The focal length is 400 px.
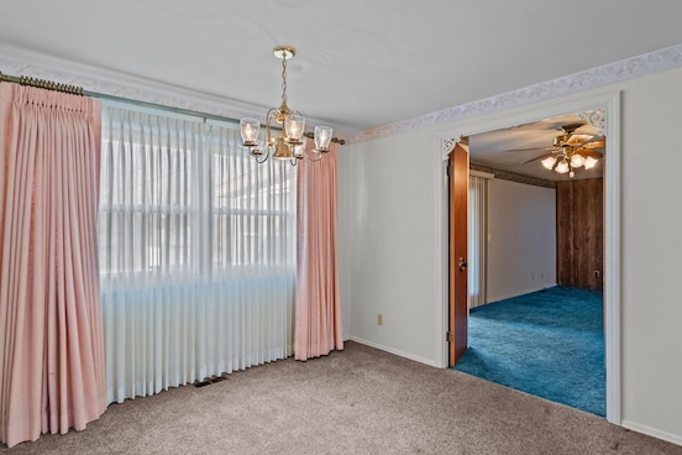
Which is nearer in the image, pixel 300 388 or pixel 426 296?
pixel 300 388

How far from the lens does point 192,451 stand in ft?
7.81

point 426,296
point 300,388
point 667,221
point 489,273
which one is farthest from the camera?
point 489,273

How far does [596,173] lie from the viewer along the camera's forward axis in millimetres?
8209

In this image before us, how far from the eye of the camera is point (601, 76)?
2856mm

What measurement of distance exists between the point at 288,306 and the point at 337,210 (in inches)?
47.9

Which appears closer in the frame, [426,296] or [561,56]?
[561,56]

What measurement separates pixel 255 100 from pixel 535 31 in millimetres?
2264

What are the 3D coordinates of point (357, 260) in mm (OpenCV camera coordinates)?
(200, 397, 4756)

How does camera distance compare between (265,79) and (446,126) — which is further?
(446,126)

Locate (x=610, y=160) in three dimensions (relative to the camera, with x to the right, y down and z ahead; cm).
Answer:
(188, -47, 279)

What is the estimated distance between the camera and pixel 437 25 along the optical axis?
2.26 metres

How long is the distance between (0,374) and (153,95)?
7.29 ft

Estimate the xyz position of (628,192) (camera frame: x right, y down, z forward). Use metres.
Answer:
(1.97, -0.24, 2.74)

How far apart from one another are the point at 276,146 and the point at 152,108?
1.49m

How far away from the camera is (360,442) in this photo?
2.49m

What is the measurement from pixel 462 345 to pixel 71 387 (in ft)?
11.4

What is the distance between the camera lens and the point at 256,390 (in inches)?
130

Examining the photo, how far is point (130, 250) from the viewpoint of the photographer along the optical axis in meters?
3.10

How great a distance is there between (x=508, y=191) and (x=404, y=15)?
20.4ft

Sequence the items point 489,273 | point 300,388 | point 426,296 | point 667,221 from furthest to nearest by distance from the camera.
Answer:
point 489,273 → point 426,296 → point 300,388 → point 667,221

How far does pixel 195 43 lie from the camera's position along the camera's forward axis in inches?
97.7

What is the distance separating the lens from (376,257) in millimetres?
4542
